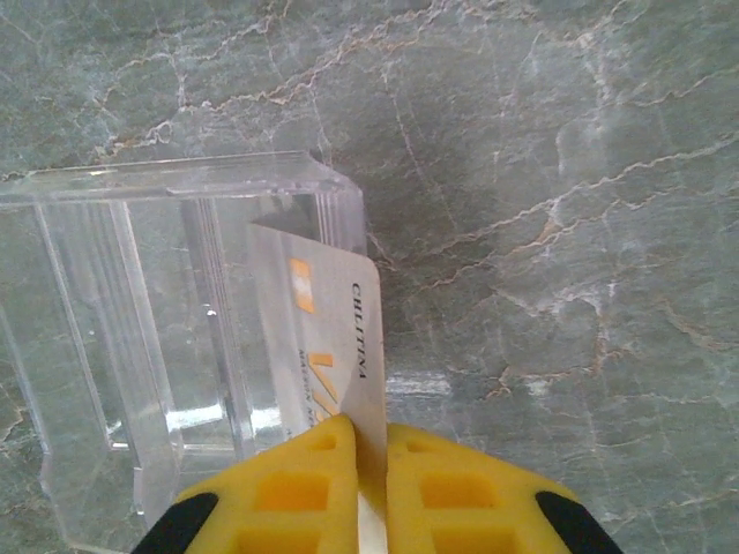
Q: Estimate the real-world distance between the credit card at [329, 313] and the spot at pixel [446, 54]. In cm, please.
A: 7.9 centimetres
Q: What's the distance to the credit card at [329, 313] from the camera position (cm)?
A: 9.5 centimetres
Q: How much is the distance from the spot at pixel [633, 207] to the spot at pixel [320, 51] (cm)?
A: 10.1 centimetres
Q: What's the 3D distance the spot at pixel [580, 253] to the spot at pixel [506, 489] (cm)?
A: 9.2 centimetres
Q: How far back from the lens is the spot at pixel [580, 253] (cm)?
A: 13.7 centimetres
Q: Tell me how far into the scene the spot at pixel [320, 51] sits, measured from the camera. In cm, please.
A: 12.6 centimetres
